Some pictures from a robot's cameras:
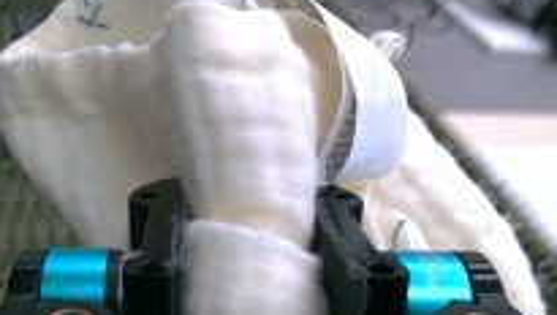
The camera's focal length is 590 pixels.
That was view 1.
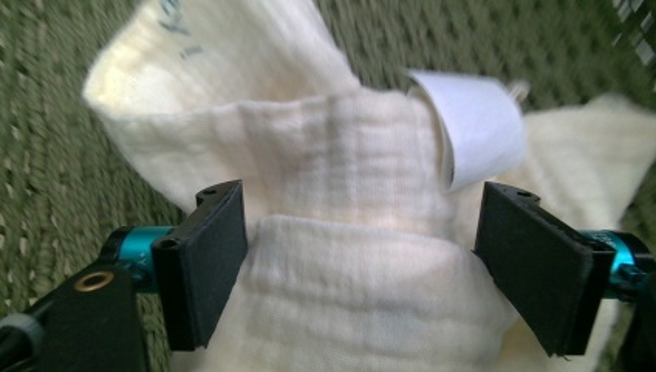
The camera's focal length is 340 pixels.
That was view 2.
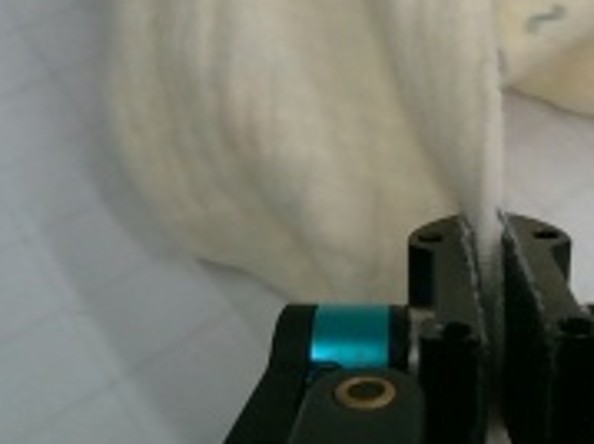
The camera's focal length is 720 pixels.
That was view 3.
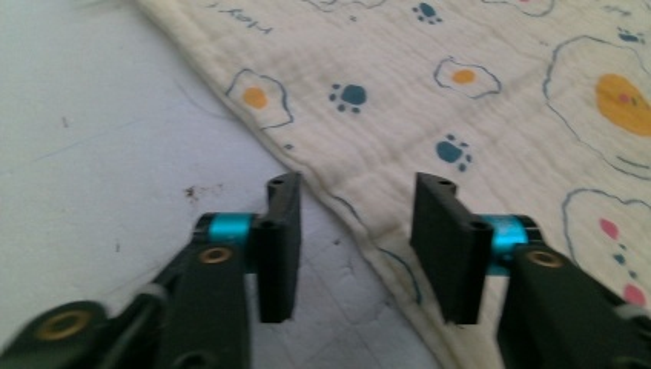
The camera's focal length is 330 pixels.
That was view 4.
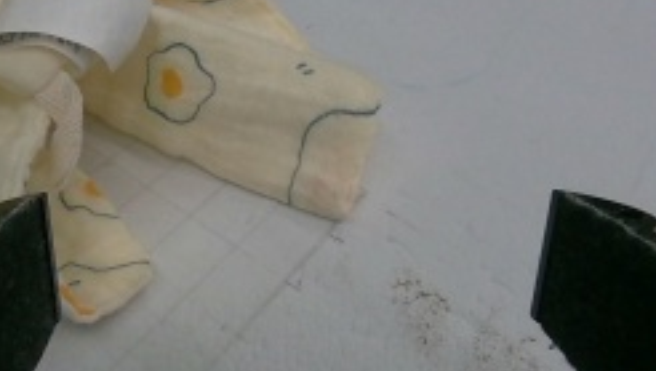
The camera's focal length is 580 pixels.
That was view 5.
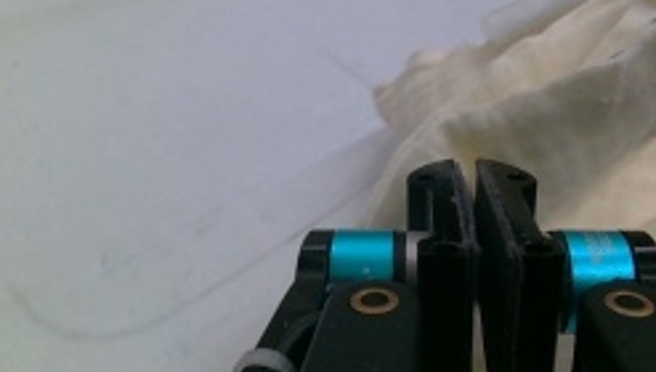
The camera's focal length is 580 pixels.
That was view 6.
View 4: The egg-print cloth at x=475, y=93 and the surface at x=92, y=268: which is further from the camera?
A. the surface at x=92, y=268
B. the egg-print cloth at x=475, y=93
B
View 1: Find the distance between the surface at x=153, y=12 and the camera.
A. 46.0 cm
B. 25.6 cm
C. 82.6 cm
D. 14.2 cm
D
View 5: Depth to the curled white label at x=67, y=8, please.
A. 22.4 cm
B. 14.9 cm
B
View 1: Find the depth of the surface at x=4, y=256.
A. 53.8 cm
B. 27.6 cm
B
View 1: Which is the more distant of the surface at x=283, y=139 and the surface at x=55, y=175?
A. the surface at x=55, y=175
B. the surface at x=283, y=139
A
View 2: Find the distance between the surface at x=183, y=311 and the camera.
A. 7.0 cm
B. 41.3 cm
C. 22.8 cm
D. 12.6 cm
A
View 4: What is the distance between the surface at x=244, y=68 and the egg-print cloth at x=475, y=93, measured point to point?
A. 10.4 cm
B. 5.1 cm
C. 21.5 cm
A
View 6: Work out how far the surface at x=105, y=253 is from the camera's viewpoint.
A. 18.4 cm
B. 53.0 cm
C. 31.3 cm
A
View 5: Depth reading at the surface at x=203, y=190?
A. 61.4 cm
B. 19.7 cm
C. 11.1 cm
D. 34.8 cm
B
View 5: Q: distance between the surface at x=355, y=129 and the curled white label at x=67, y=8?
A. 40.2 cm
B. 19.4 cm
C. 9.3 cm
C
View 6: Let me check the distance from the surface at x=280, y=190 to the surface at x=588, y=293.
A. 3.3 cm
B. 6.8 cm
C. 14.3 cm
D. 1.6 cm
C
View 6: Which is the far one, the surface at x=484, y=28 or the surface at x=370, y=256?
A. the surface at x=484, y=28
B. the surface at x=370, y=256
A
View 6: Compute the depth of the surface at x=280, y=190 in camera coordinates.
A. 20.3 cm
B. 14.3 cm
A
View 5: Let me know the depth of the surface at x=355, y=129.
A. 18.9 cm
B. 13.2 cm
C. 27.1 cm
A
